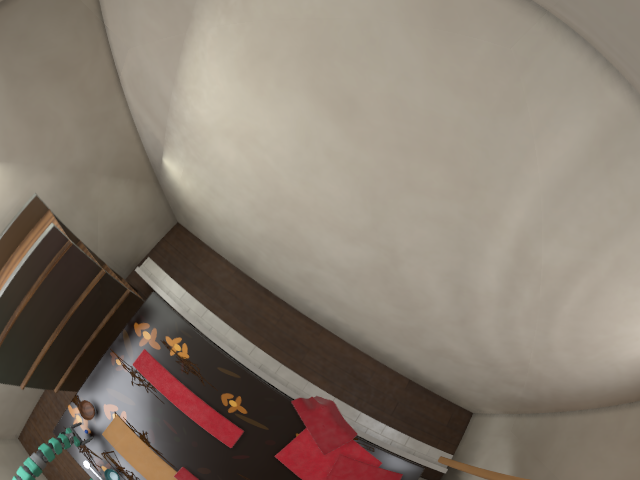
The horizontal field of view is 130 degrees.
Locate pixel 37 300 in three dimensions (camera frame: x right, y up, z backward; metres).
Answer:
(-1.375, -0.294, -0.861)

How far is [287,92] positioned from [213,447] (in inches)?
64.33

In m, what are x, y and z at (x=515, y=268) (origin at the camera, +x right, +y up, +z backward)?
(0.585, -0.085, -0.705)

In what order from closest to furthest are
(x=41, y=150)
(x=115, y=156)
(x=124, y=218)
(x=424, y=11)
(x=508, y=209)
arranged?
1. (x=424, y=11)
2. (x=508, y=209)
3. (x=41, y=150)
4. (x=115, y=156)
5. (x=124, y=218)

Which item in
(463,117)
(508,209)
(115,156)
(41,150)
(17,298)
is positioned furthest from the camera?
(115,156)

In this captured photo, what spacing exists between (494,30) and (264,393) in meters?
1.664

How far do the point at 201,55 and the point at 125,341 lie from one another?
4.994ft

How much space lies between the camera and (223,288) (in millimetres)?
2304

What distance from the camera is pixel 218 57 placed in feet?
2.393

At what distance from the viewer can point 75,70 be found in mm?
858

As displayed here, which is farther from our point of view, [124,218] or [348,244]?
[124,218]

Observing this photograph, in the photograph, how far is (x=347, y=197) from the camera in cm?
92.3

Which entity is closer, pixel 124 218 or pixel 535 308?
pixel 535 308

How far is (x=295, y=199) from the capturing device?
3.621 ft

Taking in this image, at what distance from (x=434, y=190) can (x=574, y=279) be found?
512 millimetres

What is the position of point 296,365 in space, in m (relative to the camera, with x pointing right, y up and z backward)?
(-0.188, -1.002, -2.102)

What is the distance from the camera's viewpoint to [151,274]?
1.929 metres

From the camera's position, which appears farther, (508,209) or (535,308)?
(535,308)

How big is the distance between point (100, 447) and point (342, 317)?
1.799 meters

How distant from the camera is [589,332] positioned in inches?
25.41

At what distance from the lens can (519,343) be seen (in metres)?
0.939

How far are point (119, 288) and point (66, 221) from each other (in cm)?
58.0

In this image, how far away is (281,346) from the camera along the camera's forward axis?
2157mm
